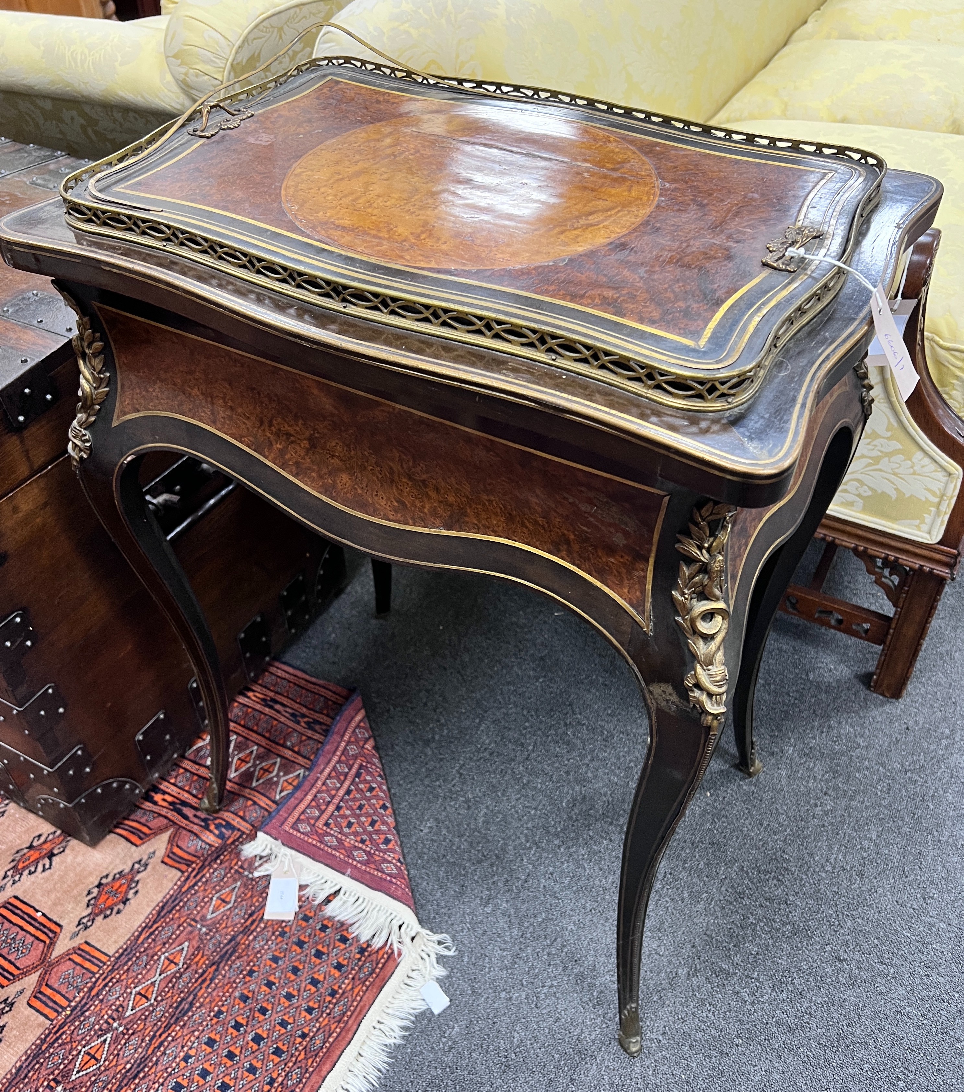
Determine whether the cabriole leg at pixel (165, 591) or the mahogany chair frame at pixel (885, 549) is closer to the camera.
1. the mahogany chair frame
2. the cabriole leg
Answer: 2
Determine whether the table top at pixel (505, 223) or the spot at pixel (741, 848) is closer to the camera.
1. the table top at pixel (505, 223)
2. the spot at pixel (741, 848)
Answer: 1
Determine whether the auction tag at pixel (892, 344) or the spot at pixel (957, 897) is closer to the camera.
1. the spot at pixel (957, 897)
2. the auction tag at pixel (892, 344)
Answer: 2
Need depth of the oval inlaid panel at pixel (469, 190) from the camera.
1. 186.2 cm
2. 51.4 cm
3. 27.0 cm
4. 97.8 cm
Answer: 4
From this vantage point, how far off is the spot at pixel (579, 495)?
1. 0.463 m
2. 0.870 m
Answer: 2
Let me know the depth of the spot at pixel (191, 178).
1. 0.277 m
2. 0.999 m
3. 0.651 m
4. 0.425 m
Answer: 2
